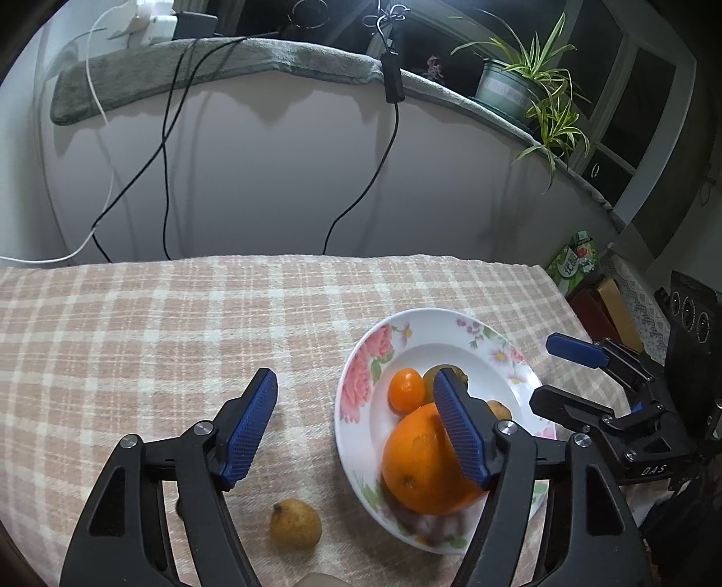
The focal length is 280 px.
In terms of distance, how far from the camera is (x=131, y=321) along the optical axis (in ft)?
0.52

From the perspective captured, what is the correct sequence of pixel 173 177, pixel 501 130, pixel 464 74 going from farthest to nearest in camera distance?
1. pixel 464 74
2. pixel 501 130
3. pixel 173 177

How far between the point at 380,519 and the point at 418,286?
0.22 meters

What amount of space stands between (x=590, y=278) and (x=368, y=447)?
2.804 ft

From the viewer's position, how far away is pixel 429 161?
0.38m

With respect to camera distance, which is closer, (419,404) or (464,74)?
(419,404)

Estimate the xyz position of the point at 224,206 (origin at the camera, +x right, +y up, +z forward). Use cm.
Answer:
(-18.5, 13.2, 34.4)

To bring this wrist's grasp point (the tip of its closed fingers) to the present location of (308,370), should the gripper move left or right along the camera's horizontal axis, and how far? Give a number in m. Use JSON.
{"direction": "left", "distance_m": 0.032}

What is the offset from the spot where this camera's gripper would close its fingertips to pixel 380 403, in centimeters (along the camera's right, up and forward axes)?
(1.6, -3.1, 3.7)

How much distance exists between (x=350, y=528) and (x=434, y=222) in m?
0.48

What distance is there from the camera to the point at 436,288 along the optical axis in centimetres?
28.8

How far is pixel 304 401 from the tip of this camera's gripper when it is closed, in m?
0.06

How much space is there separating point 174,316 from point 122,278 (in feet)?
0.23

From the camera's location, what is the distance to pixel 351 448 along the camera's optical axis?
12.9 cm

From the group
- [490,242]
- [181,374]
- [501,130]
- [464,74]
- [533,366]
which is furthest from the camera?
[464,74]

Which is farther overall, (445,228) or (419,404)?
(445,228)

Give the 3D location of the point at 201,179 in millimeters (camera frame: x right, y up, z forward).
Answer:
(-204, 159, 301)

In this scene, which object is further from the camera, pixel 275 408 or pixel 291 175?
pixel 291 175

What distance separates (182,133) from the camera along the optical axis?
0.24 m

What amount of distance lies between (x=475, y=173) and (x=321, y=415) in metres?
0.45

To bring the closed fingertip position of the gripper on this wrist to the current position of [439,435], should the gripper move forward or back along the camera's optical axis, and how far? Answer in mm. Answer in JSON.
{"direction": "back", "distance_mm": 22}

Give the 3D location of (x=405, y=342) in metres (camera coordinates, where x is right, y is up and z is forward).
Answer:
(0.036, -0.030, 0.195)

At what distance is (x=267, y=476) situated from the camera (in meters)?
0.13

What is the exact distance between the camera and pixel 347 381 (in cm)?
15.3

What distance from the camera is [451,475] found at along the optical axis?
0.318 feet

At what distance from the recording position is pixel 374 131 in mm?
321

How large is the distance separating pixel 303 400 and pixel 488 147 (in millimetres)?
454
